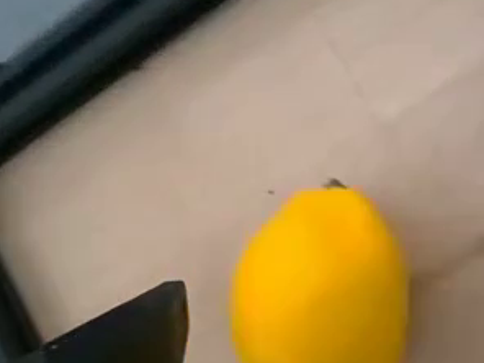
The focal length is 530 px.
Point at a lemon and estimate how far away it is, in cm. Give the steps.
Location: (321, 277)
Edge pixels: (231, 312), (406, 312)
Size in pixels = 406 − 231 = 175 px
Real size ≈ 4.5 cm
Depth = focal length × real size / size in pixels = 530 × 4.5 / 175 = 13.6 cm
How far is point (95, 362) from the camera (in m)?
0.07
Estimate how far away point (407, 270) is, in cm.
16.9
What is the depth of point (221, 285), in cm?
18.1
